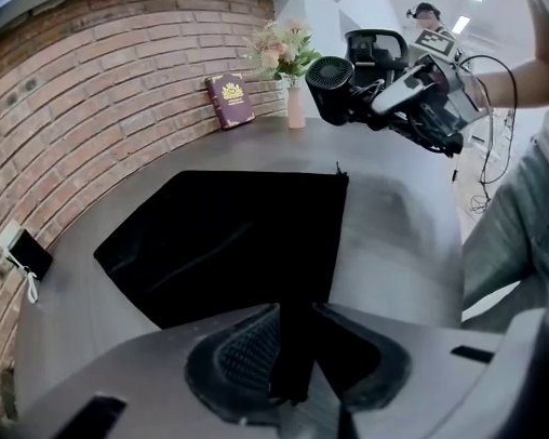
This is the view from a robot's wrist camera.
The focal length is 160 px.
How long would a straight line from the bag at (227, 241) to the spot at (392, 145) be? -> Around 43 cm, point to point.
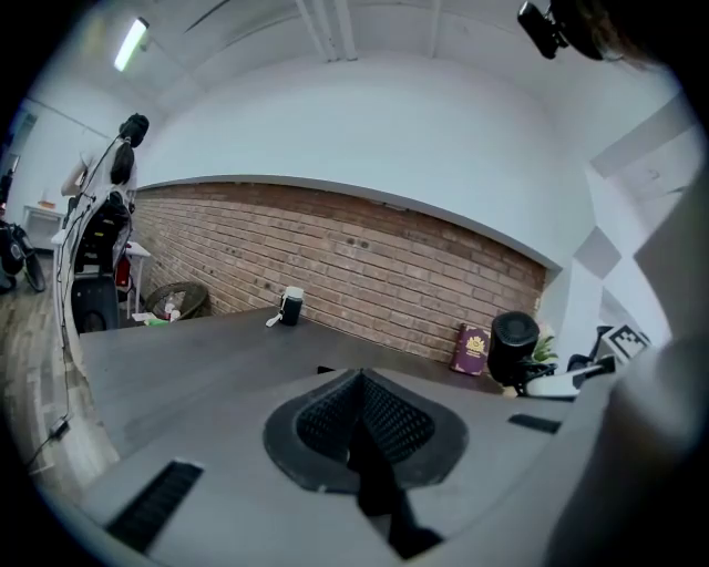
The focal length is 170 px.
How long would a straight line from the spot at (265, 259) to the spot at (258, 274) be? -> Around 9 cm, point to point.
